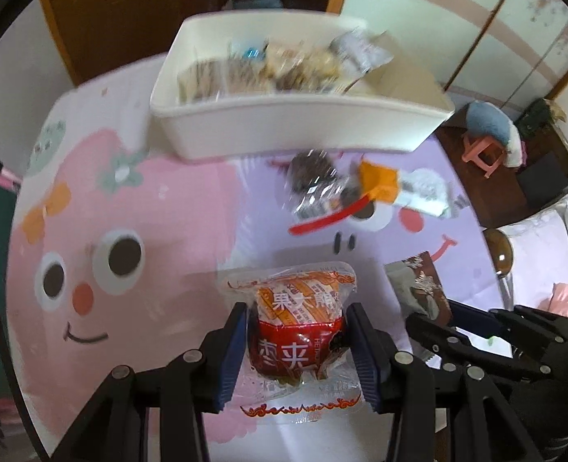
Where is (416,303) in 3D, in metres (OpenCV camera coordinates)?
(0.097, 0.053, 0.161)

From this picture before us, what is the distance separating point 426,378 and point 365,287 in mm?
164

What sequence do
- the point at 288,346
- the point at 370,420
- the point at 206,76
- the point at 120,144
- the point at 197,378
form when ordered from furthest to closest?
1. the point at 120,144
2. the point at 206,76
3. the point at 370,420
4. the point at 288,346
5. the point at 197,378

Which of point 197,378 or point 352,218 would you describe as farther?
point 352,218

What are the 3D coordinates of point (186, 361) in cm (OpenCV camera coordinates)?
(-3.2, 4.2, 7.0)

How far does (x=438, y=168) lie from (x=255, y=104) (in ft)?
0.820

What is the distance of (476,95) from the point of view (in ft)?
3.437

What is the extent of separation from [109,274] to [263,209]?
0.169m

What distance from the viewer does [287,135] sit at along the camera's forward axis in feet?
0.793

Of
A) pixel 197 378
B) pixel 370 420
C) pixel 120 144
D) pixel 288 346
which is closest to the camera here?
pixel 197 378

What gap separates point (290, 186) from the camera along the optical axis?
9.85 inches

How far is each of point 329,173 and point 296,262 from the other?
9.2 cm

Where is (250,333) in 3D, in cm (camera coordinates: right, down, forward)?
(-1.5, 4.6, 10.7)

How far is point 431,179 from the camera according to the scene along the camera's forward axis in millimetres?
269

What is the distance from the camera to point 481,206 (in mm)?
1118

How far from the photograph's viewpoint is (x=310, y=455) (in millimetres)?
157

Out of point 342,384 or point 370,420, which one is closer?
point 342,384

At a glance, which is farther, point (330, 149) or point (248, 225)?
point (330, 149)

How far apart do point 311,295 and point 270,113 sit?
0.555 ft

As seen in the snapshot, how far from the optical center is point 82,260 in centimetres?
20.4

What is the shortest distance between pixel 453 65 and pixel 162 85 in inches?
53.24

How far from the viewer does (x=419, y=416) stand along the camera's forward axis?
44 mm

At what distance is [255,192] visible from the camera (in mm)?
245
